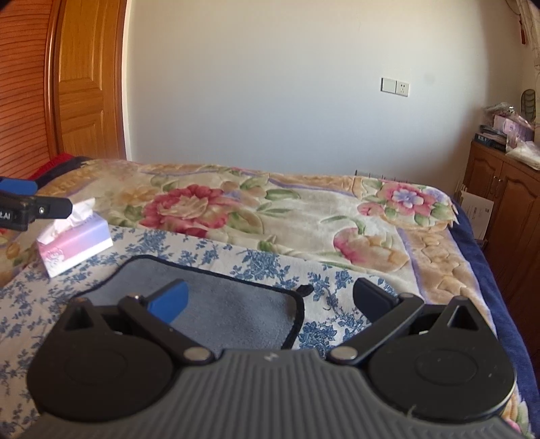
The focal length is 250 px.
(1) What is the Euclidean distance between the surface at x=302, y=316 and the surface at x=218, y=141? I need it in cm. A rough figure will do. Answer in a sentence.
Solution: They're about 135 cm apart.
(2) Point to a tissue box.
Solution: x=76, y=241
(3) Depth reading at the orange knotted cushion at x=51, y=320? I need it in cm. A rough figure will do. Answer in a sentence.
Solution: I'd need a view that shows the orange knotted cushion, and this one doesn't.
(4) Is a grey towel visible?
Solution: yes
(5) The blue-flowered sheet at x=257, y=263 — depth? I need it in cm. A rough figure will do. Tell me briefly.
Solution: 37 cm from the camera.
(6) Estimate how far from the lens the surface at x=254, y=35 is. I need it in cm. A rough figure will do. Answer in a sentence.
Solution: It's roughly 109 cm from the lens.
